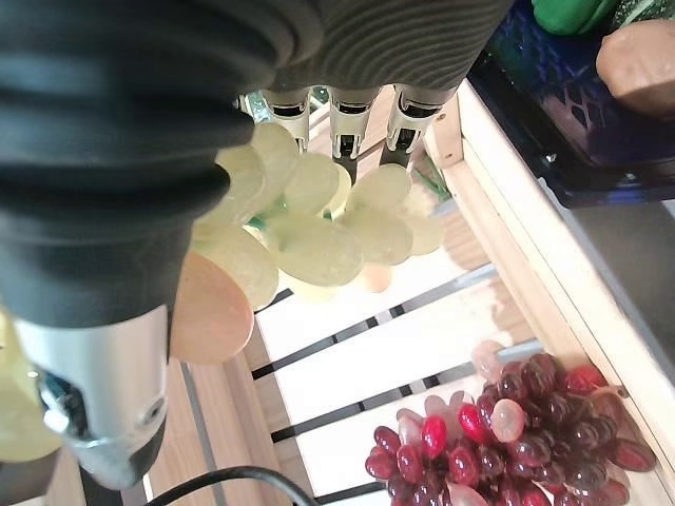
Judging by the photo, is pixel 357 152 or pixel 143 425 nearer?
pixel 143 425

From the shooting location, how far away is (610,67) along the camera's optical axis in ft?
1.031

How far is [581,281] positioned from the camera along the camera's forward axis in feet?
0.696

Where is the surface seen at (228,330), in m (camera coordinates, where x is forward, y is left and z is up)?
(0.095, 0.027, -0.018)

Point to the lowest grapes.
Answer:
(317,247)

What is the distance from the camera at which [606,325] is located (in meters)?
0.209

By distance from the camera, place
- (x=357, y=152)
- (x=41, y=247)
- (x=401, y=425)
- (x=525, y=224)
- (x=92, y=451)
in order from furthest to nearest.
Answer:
(x=401, y=425)
(x=525, y=224)
(x=357, y=152)
(x=92, y=451)
(x=41, y=247)

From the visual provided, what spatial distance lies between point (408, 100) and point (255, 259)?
0.248 ft

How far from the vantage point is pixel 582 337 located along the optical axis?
0.241 metres

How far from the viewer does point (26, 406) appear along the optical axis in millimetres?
101

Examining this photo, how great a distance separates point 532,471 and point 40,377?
11.26 inches

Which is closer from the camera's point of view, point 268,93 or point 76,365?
point 76,365

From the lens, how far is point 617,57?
30.9 centimetres

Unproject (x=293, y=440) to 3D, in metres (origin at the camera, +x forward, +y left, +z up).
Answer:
(0.381, 0.032, -0.197)

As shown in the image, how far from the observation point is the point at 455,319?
32.2 centimetres

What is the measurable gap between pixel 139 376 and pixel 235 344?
31 mm

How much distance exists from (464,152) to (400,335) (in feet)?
0.597

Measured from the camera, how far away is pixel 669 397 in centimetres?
18.5
